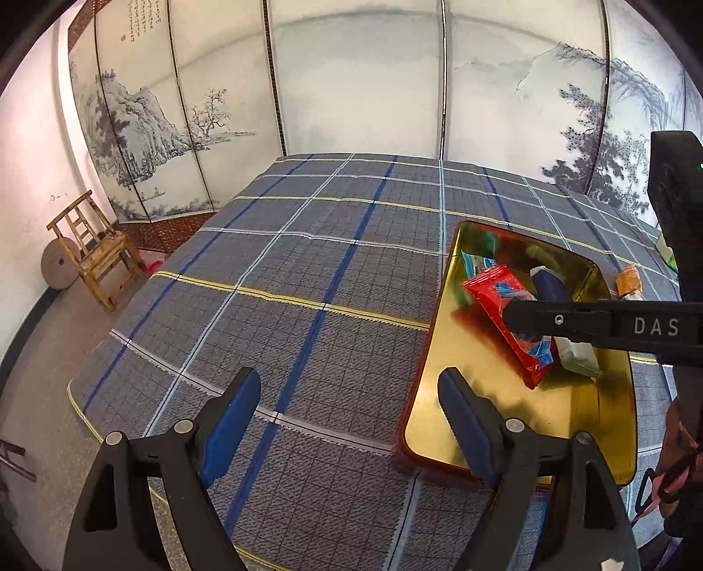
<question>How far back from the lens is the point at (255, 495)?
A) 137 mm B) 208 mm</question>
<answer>A</answer>
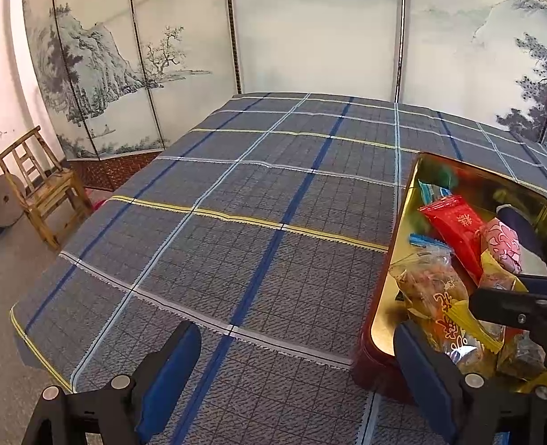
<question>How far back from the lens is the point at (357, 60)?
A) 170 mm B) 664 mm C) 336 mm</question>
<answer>B</answer>
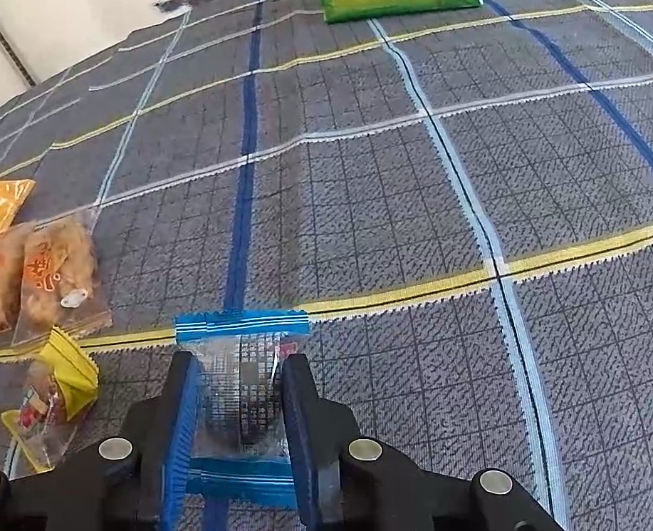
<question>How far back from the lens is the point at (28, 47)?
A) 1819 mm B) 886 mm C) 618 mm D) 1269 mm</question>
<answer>C</answer>
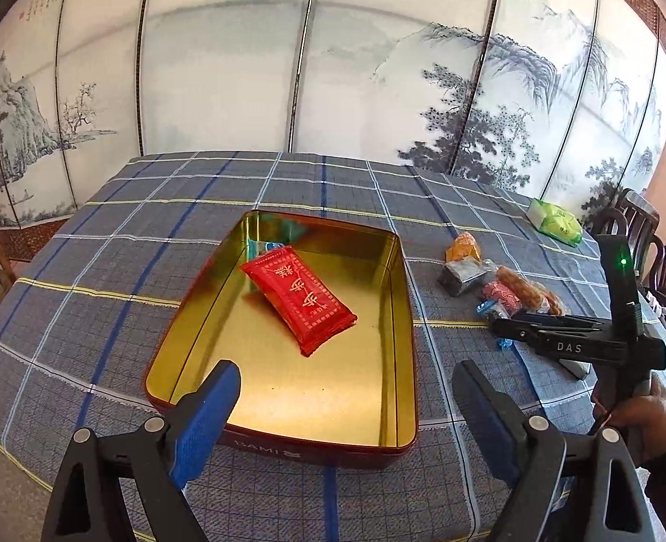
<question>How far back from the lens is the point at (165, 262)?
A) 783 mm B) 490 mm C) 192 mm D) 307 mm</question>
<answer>D</answer>
